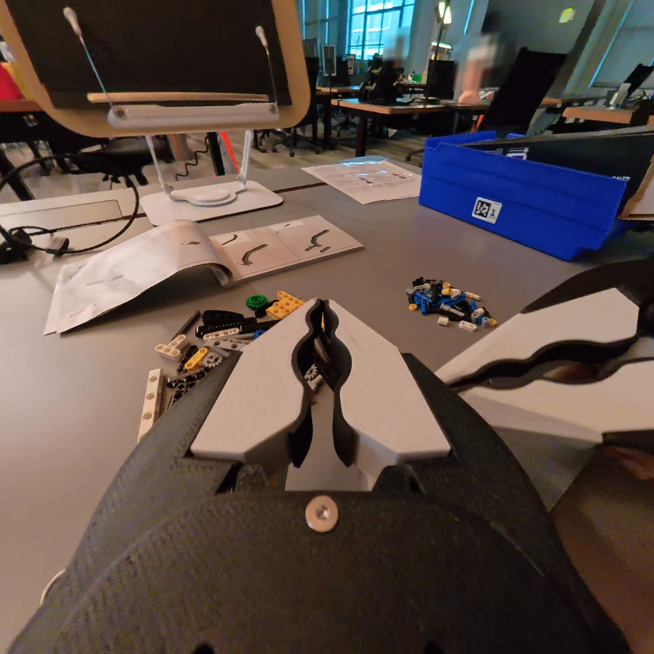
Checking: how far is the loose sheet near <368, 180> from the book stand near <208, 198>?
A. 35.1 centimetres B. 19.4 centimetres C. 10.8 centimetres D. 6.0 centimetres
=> A
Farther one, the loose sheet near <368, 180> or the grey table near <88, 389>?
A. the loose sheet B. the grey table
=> A
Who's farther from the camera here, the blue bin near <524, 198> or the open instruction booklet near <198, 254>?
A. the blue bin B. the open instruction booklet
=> A
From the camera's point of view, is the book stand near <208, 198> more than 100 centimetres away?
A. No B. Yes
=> A
